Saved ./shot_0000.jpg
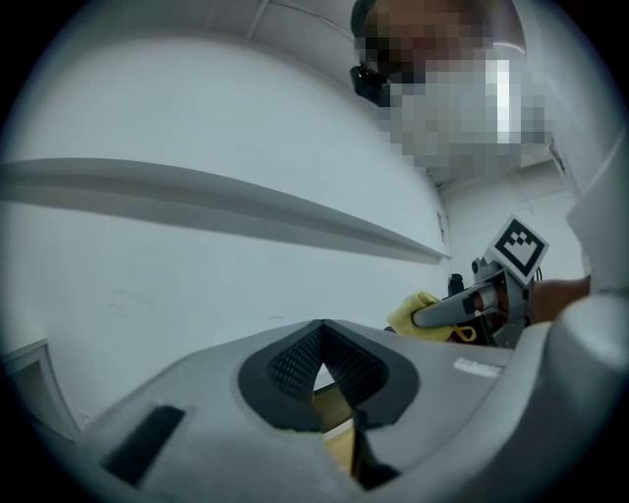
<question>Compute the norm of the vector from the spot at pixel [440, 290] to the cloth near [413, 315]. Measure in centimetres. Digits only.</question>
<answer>269.0</answer>
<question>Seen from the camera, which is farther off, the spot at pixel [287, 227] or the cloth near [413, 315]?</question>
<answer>spot at pixel [287, 227]</answer>
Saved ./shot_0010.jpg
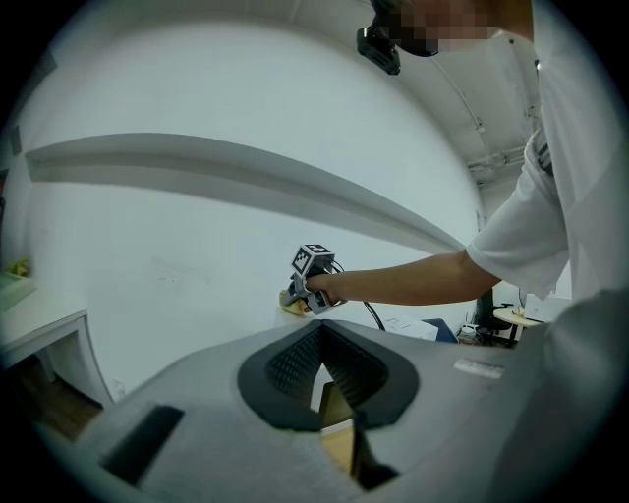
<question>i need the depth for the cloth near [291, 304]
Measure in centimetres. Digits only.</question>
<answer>39.3</answer>
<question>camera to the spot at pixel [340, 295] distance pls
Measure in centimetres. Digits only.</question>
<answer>30.8</answer>
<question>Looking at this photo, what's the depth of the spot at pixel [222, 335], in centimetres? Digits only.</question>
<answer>48.4</answer>
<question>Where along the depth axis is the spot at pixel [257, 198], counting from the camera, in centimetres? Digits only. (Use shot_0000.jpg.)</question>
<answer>60.0</answer>
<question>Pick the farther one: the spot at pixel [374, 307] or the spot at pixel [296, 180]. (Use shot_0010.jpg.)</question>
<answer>spot at pixel [374, 307]</answer>
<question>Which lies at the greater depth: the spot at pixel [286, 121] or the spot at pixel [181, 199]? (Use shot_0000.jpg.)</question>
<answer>spot at pixel [286, 121]</answer>
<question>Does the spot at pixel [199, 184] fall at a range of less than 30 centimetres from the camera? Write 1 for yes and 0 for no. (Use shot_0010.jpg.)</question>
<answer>0</answer>
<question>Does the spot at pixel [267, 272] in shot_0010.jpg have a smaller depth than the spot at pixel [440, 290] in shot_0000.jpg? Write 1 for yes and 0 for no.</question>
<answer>1</answer>
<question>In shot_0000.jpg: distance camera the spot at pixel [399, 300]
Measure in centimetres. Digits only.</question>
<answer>119.8</answer>
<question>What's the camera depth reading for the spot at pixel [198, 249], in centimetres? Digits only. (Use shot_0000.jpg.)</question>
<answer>48.8</answer>
